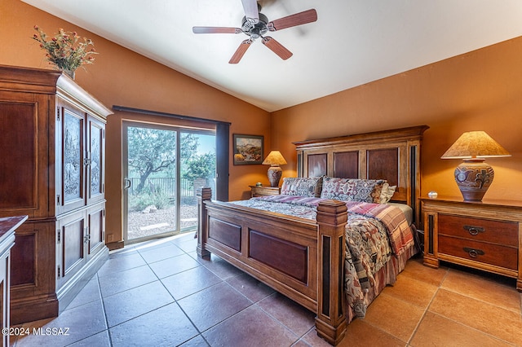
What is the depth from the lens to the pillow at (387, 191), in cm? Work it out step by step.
Opposite edges: (388, 183), (382, 203)
Real span across the view ≈ 28.6 cm
Apparent span = sqrt((388 - 382)^2 + (203 - 183)^2) = 21 px
Focal length ≈ 220 px
Distance = focal length * real span / apparent span = 220 * 28.6 / 21 = 299.6 cm
